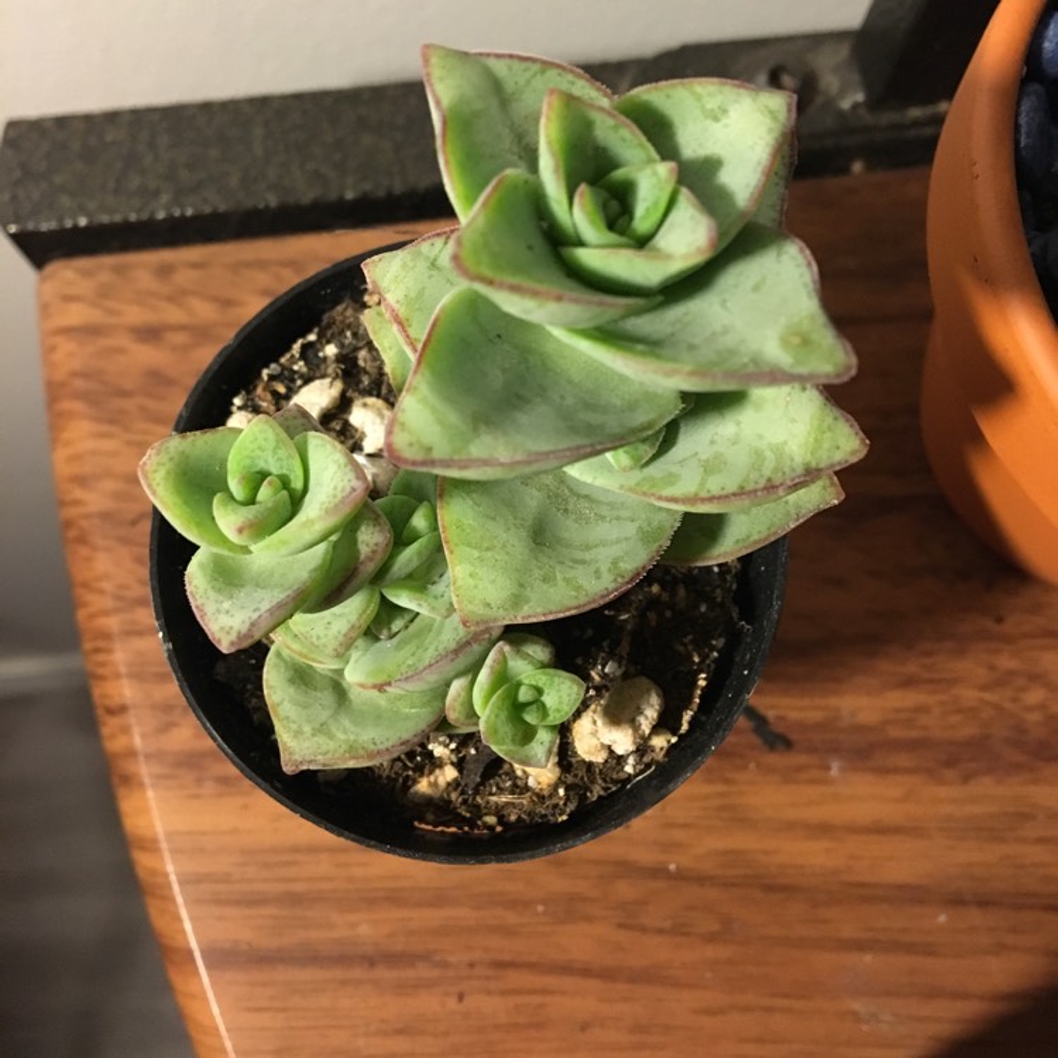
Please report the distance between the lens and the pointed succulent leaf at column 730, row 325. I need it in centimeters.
14.9 cm
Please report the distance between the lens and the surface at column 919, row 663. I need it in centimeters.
22.8 cm
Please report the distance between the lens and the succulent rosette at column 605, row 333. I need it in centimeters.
15.1 cm
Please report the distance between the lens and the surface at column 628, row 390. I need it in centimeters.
15.6 cm
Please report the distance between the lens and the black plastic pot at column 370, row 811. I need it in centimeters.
19.7 cm
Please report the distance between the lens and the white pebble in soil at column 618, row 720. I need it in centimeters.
19.6 cm
